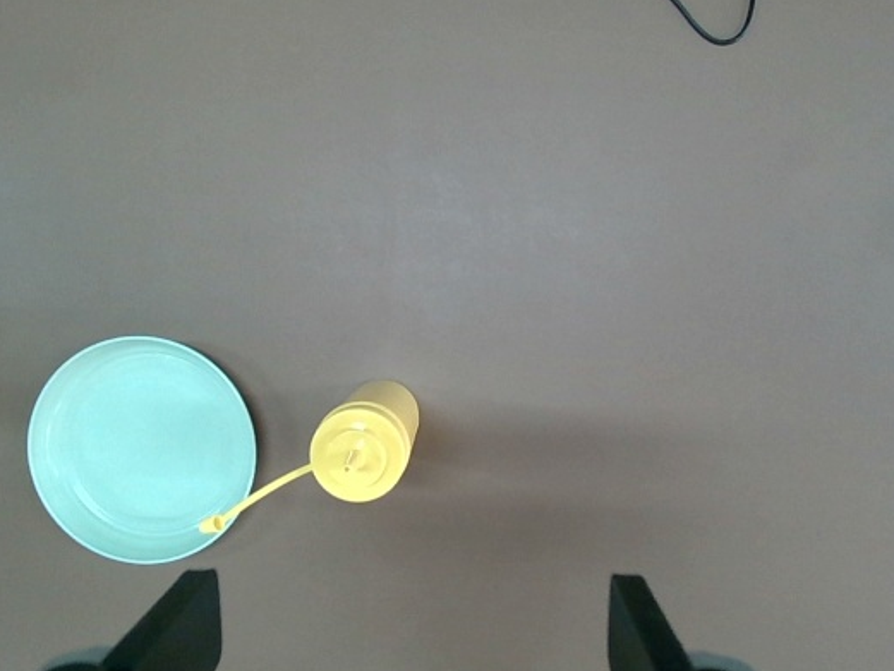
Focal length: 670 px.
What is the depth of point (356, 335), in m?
0.584
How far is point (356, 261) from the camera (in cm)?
58.0
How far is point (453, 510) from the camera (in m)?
0.592
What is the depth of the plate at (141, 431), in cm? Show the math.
Real span ≈ 19.9 cm
Edges: (77, 541), (203, 355)
Span in pixels = √((203 - 77)² + (541 - 355)²) = 225 px
Depth = focal length × real span / span in pixels = 670 × 19.9 / 225 = 59.3 cm
